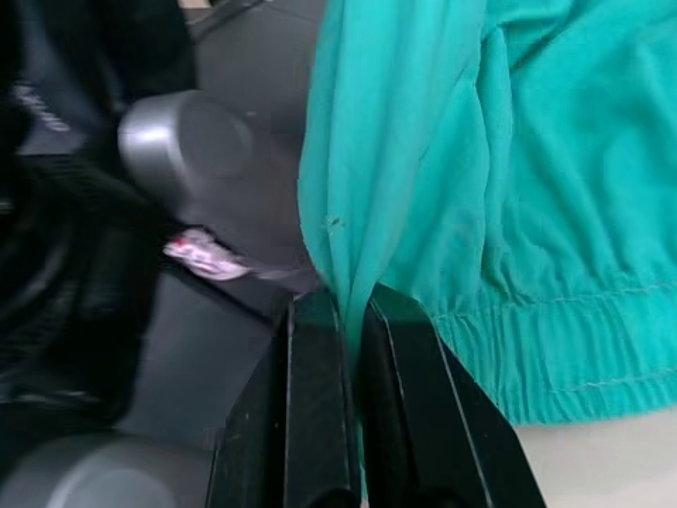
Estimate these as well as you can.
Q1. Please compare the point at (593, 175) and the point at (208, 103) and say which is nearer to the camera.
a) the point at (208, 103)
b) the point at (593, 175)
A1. b

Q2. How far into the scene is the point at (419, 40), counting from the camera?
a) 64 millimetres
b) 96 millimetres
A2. b

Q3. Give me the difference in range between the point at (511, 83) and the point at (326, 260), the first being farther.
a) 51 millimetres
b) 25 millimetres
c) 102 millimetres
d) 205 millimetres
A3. a

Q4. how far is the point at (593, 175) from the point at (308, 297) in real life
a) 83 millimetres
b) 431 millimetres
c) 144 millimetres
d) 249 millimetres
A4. a

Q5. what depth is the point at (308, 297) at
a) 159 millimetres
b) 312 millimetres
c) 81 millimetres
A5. c

